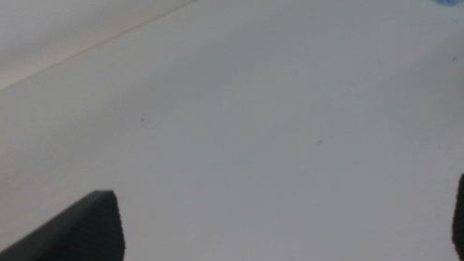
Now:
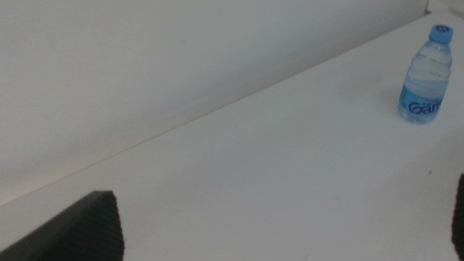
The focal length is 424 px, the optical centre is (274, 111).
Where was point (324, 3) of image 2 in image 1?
out of view
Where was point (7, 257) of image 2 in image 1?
on the gripper
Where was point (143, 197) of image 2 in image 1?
[157, 77]
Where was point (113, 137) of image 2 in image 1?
[122, 13]
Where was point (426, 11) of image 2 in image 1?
out of view
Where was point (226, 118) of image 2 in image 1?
out of view
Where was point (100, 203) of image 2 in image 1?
on the gripper
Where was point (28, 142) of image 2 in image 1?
[35, 17]
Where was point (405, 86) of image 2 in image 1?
out of view
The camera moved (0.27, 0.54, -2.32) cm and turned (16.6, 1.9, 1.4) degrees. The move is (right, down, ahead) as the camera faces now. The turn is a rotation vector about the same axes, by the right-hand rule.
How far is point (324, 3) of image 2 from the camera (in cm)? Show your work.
Same point in image 1: out of view, so can't triangulate
Depth by eye: about 82.1 cm
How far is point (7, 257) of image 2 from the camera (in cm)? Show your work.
Same point in image 1: it moves with the camera, so can't triangulate
Depth by eye: about 8.2 cm
